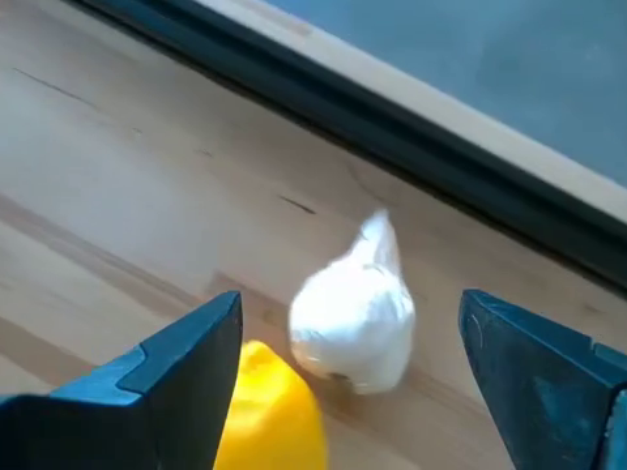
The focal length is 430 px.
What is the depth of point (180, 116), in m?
0.18
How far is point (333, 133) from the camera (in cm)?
18.0
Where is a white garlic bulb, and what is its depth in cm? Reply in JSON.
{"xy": [353, 312], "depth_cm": 13.0}
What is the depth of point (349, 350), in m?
0.13
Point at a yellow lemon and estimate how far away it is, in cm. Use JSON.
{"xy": [274, 435], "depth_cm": 12.1}
